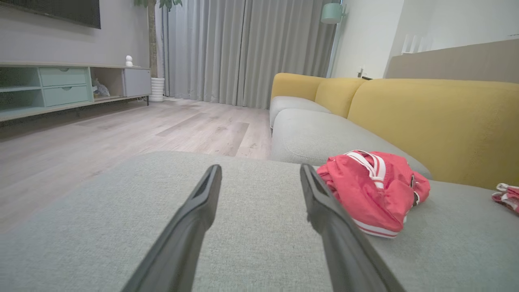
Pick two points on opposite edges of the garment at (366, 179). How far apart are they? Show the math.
Real size ≈ 12.0 cm
Endpoints: (342, 155), (405, 216)
Size in the image = √((405 − 342)² + (216 − 155)²) = 88 px
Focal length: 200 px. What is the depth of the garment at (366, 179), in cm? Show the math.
Distance from the camera = focal length × real size / size in the image = 200 × 12.0 / 88 = 27.3 cm
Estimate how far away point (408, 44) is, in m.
1.601
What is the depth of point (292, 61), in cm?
344.4
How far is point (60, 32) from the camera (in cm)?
169.8
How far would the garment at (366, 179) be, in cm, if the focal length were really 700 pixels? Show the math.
Distance from the camera = focal length × real size / size in the image = 700 × 12.0 / 88 = 95.5 cm
